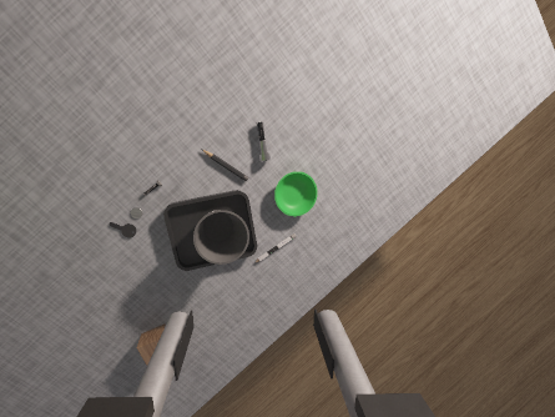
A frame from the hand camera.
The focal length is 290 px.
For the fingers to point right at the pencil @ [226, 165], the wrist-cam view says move up.
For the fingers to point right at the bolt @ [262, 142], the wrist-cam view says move up.
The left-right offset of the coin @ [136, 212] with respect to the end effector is 19.1 cm to the left.
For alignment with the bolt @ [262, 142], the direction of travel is right.
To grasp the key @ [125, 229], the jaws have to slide left.
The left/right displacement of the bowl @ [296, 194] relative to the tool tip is 7.9 cm to the right.
